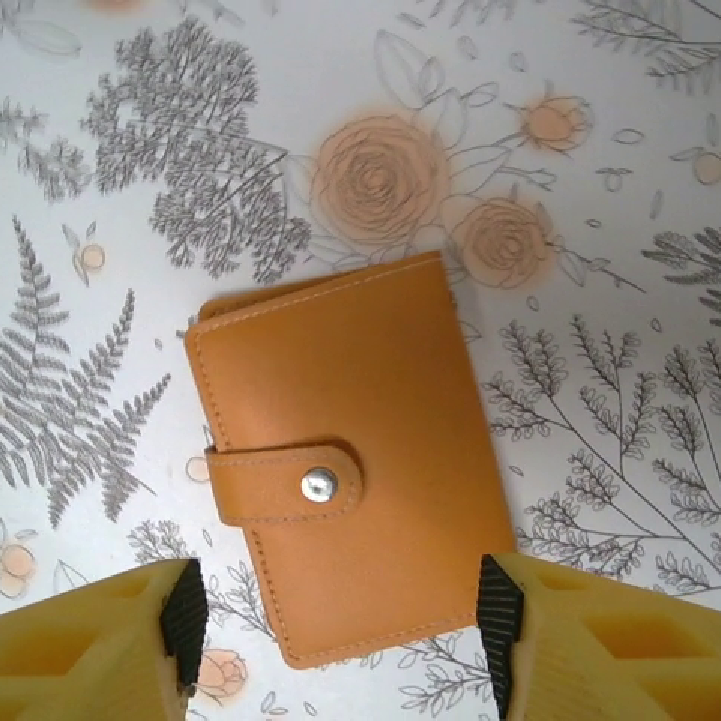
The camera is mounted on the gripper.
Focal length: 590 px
Is the card holder @ (x=340, y=451) less than 12 cm away from the gripper tips or not? Answer in JSON.
Answer: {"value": true}
